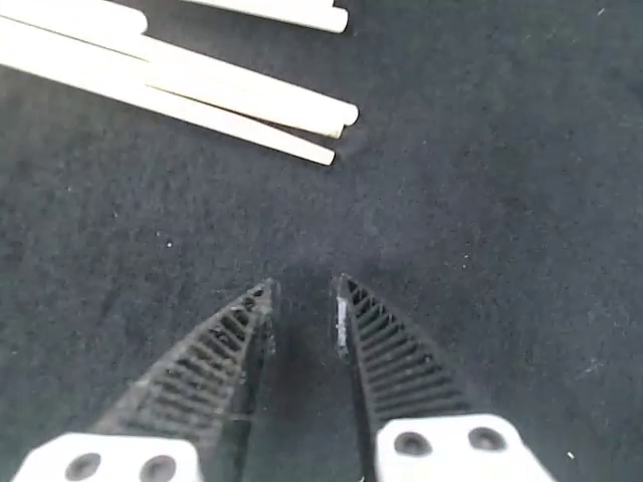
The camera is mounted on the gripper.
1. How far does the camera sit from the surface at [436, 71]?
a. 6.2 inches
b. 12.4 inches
a
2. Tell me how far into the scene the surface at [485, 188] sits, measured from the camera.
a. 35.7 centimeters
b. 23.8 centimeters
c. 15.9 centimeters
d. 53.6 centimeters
c
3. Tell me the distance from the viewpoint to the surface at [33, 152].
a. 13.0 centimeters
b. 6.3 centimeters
a
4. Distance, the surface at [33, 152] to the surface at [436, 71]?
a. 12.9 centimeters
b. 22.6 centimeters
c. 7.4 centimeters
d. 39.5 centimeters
a
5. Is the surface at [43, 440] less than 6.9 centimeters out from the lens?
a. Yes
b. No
b
